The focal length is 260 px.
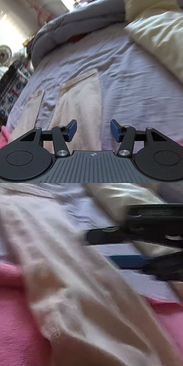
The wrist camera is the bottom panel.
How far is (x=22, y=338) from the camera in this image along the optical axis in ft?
0.52

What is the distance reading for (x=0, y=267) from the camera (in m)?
0.19

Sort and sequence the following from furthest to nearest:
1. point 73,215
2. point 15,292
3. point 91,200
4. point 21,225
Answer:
point 91,200
point 73,215
point 21,225
point 15,292

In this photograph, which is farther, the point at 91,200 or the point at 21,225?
the point at 91,200

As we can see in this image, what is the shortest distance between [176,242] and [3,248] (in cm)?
15.5

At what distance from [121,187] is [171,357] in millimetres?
395

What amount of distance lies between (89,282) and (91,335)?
6.1 cm

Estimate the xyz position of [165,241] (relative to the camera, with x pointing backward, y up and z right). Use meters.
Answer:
(-0.230, 0.031, 0.067)

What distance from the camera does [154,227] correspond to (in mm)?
222

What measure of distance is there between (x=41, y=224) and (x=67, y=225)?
0.150 feet

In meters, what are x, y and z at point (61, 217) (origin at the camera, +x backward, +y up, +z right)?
(-0.328, 0.075, -0.038)

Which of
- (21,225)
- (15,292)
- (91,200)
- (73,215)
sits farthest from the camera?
(91,200)

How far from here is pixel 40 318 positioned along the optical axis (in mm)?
170

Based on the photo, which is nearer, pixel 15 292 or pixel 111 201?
pixel 15 292

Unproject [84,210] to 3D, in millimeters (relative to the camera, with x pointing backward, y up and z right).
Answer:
(-429, 109, -10)

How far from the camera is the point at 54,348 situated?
0.15 meters

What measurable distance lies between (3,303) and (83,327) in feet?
0.19

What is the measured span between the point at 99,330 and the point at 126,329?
25 millimetres

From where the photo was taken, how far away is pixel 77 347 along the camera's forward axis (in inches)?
6.04

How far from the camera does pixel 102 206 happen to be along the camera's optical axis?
502mm

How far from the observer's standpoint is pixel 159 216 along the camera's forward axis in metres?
0.21

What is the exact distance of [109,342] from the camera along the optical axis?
0.597 ft

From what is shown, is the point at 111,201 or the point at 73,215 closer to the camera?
the point at 73,215
